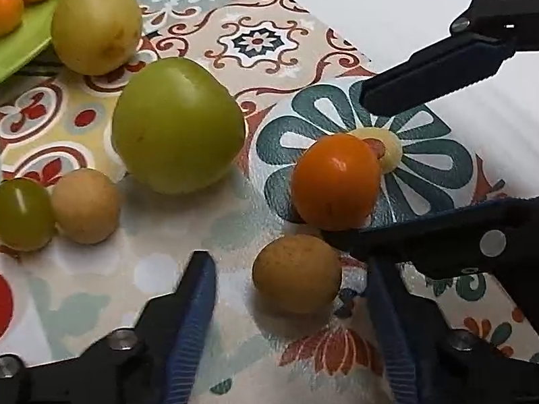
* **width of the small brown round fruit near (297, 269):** 1.0 inches
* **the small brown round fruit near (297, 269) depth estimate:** 4.7 inches
